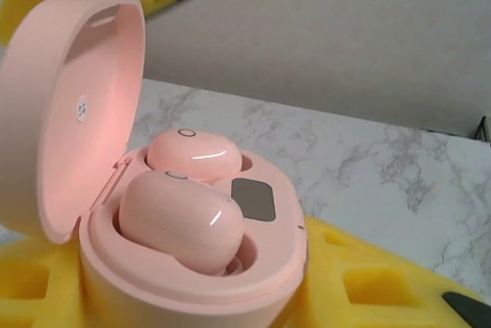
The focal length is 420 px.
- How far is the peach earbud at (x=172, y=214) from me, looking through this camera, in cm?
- It's about 6.2 centimeters away.
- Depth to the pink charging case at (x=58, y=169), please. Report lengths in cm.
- The depth is 7.1 centimeters.
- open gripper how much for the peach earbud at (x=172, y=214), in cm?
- About 1.2 centimeters, judging by the image.
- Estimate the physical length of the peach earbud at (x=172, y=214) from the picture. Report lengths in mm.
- It measures roughly 20 millimeters.
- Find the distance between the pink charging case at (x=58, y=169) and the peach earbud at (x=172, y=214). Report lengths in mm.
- approx 23 millimeters
